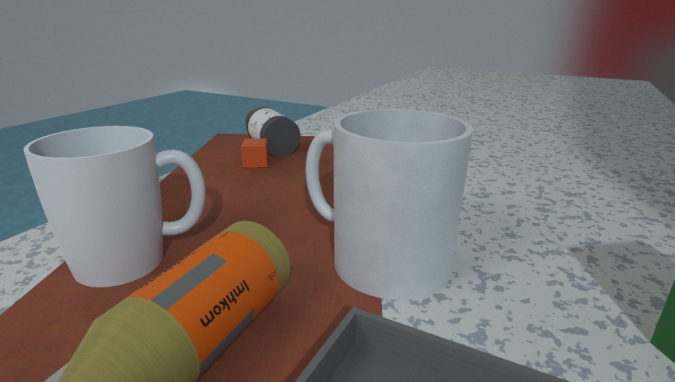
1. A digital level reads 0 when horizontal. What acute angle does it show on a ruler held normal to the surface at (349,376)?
Approximately 90 degrees.
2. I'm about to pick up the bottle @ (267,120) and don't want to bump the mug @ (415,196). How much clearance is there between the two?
Approximately 199 millimeters.
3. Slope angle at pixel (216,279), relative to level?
Approximately 33 degrees.
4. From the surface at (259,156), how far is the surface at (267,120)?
Approximately 58 millimeters.
